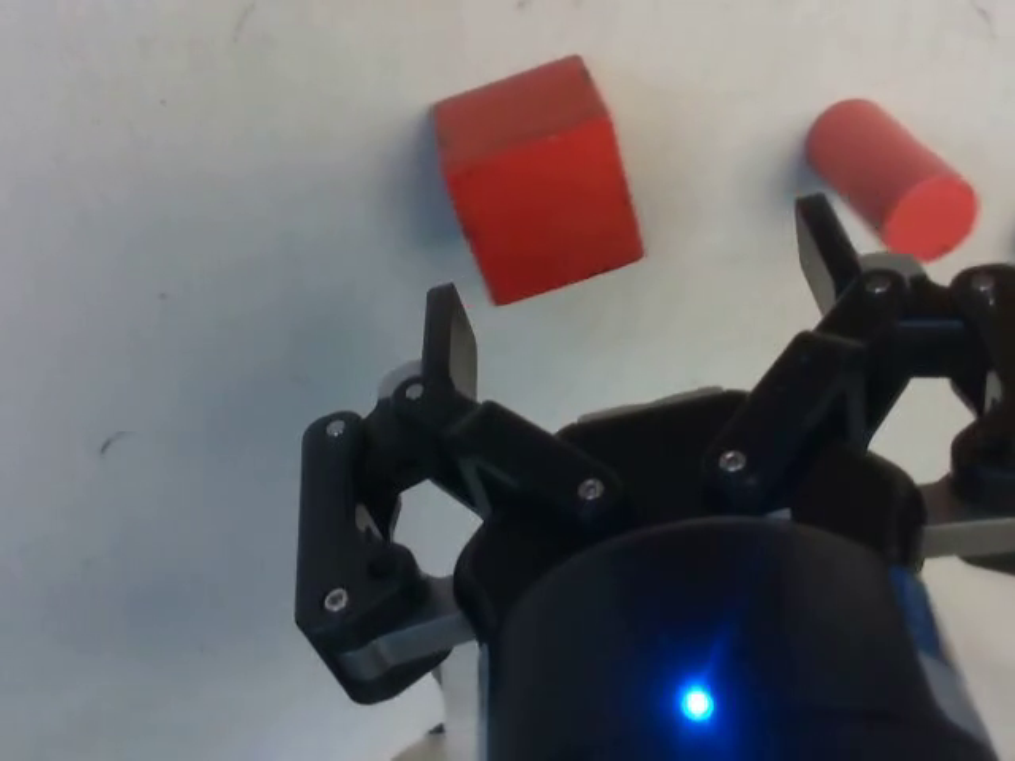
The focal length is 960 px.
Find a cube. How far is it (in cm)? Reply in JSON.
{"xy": [540, 178], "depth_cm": 26.7}
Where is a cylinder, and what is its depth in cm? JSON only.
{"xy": [887, 178], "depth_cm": 28.0}
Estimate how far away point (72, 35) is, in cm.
27.8
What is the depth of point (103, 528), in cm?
39.7
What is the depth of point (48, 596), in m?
0.419
